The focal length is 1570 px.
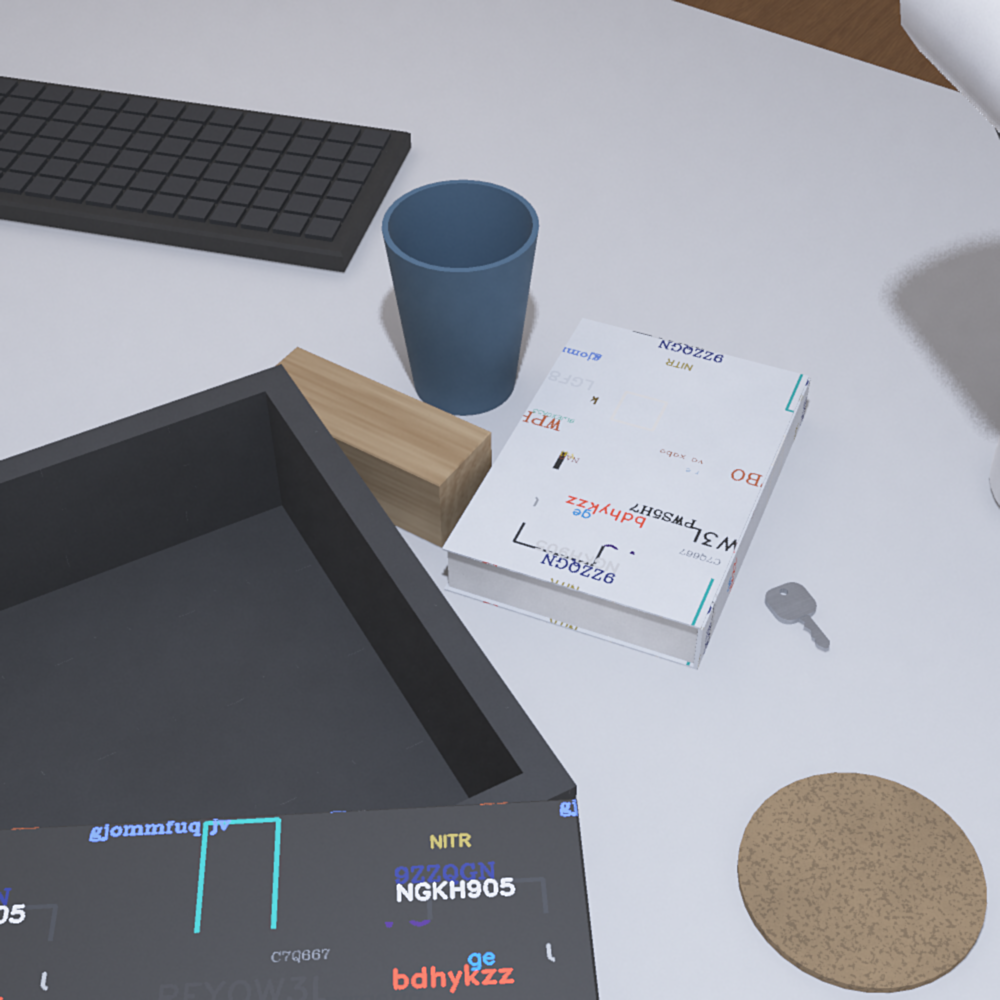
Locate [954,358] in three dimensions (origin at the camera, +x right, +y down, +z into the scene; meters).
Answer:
(0.239, -0.074, 0.826)

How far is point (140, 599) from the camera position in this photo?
706 millimetres

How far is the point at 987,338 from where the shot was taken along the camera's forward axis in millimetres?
837

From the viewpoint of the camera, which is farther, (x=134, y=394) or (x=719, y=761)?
(x=134, y=394)

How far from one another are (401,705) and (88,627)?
0.15 metres

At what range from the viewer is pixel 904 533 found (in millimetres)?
737

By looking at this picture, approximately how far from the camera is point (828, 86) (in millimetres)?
1018

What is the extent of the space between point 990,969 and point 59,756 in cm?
37.4

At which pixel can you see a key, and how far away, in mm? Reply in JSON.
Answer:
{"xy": [796, 610], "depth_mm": 699}

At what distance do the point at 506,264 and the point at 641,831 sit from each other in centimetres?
26.5

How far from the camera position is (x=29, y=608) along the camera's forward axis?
703mm

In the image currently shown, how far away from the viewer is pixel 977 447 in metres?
0.78

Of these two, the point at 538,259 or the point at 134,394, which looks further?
the point at 538,259

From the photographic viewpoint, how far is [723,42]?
3.472 feet

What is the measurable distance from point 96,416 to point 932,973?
1.564 feet

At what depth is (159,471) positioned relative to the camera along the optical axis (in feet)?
2.28

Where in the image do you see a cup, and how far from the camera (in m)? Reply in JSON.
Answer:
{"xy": [462, 304], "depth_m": 0.734}

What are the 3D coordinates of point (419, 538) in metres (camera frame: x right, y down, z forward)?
(-0.038, 0.018, 0.736)

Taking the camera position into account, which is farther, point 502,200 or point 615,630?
point 502,200
